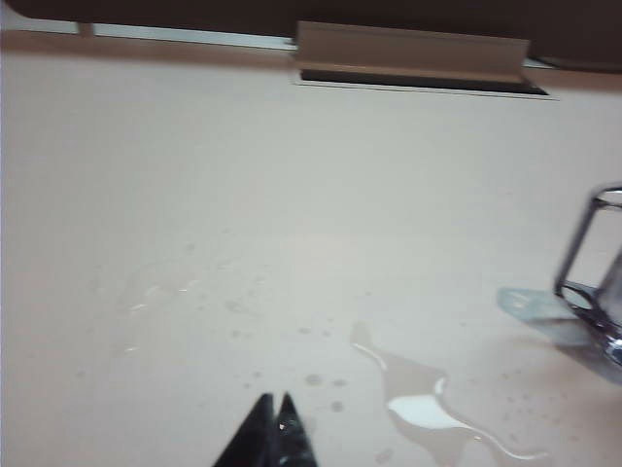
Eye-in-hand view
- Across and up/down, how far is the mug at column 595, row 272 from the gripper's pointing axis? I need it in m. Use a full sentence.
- The alignment correction needed for the mug at column 595, row 272 in gripper coordinates is 0.217 m right and 0.110 m down.
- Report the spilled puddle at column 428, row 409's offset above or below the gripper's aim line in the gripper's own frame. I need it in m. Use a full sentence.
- The up/down offset of the spilled puddle at column 428, row 409 from the tool axis, in the tool frame, is 0.114 m down.
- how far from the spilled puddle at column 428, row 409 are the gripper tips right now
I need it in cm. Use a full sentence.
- The distance from the fingertips to the spilled puddle at column 428, row 409 is 16.2 cm.
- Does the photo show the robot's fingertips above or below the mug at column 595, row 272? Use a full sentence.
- The robot's fingertips appear below the mug at column 595, row 272 in the photo.
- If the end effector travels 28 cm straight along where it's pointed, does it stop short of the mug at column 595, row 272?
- no
